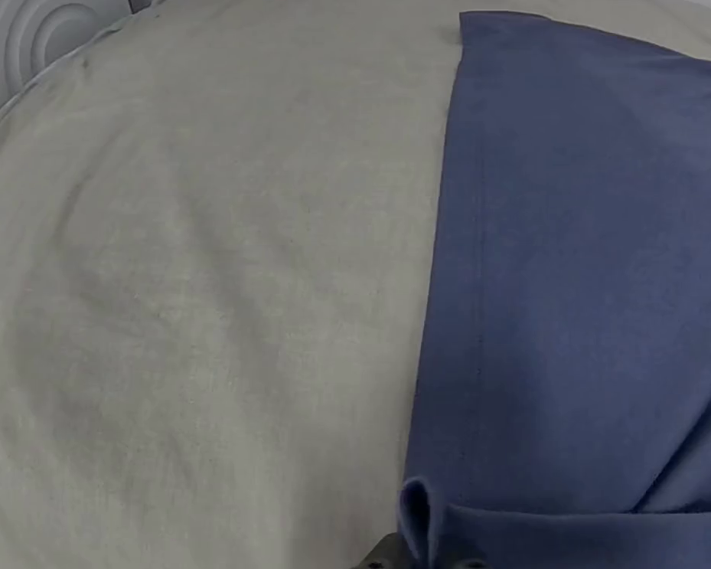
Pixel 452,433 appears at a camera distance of 12.1cm.
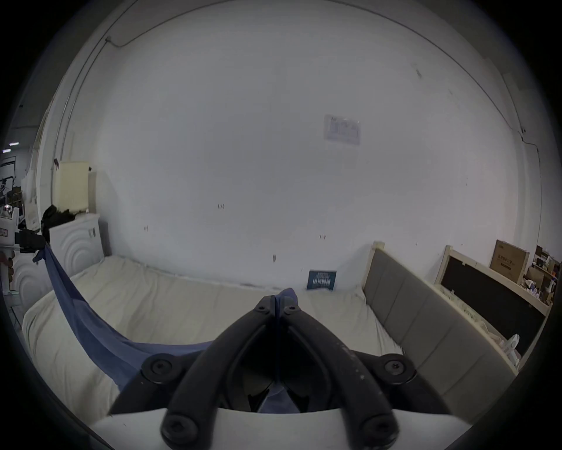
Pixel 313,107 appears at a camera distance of 81.2cm.
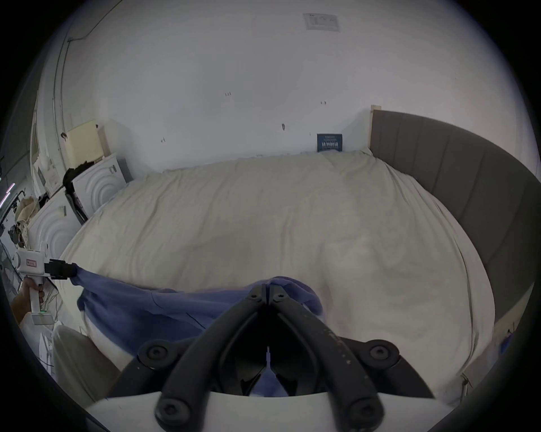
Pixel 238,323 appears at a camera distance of 6.3cm.
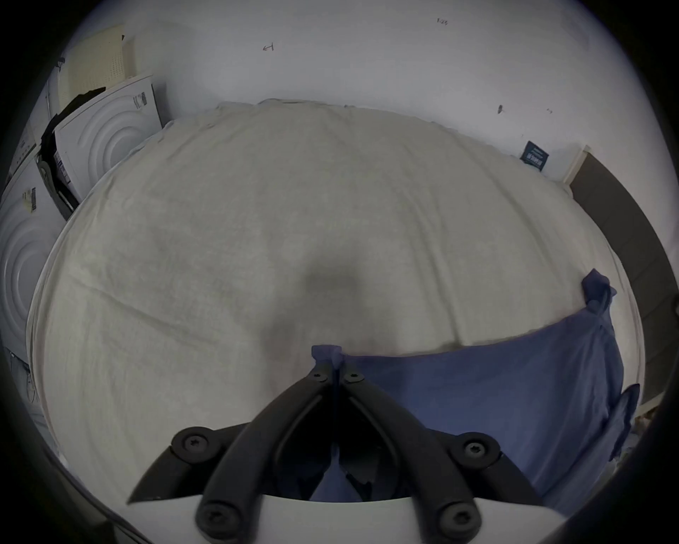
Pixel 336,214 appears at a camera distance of 18.6cm.
